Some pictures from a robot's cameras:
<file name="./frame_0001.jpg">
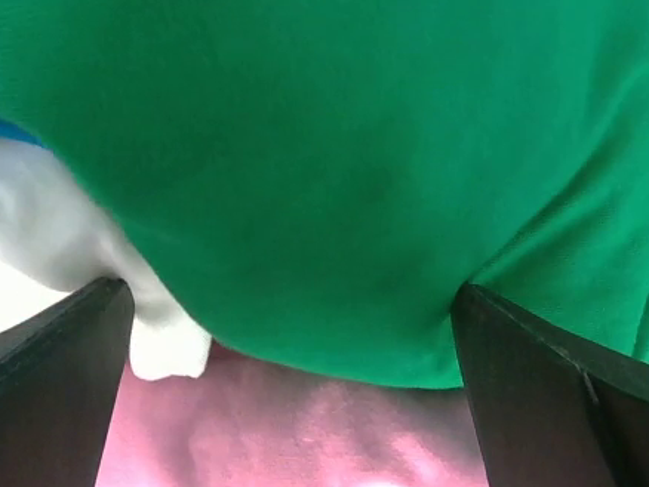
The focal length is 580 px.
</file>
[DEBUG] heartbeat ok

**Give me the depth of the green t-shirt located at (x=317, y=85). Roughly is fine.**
0.10 metres.

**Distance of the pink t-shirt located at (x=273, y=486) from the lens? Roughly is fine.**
0.17 metres.

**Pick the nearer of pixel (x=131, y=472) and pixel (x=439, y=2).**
Pixel (x=439, y=2).

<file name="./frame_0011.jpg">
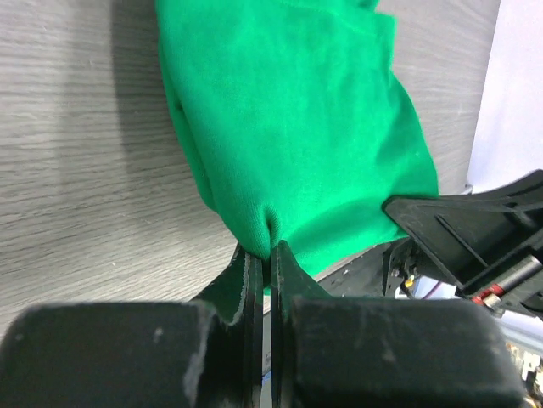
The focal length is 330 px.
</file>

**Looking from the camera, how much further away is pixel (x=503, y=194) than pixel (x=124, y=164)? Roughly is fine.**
0.08 metres.

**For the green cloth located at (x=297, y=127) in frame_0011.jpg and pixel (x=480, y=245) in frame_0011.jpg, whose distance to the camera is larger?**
Pixel (x=480, y=245) in frame_0011.jpg.

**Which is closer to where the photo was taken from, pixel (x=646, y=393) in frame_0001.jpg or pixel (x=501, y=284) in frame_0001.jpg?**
Pixel (x=646, y=393) in frame_0001.jpg.

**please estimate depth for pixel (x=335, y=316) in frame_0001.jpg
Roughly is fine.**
0.13 metres.

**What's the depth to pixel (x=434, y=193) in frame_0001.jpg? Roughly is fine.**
0.12 metres.

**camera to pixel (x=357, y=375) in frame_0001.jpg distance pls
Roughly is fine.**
0.15 metres.

